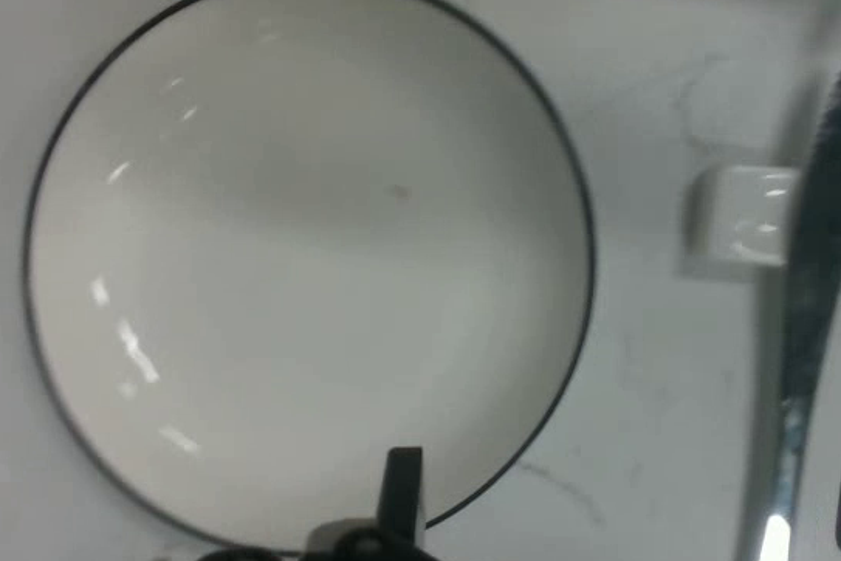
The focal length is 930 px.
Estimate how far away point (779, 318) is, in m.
0.299
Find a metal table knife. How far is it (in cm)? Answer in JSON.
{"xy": [829, 185], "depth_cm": 27.8}
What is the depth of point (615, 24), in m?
0.303
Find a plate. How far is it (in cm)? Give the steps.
Position in the image: (308, 237)
Opposite edges: (29, 310), (587, 201)
Size in the image = √((587 - 29)² + (310 - 201)²) = 569 px
Physical size ≈ 18.0 cm
Depth = focal length × physical size / size in the image = 930 × 18.0 / 569 = 29.4 cm
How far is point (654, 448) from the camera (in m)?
0.302
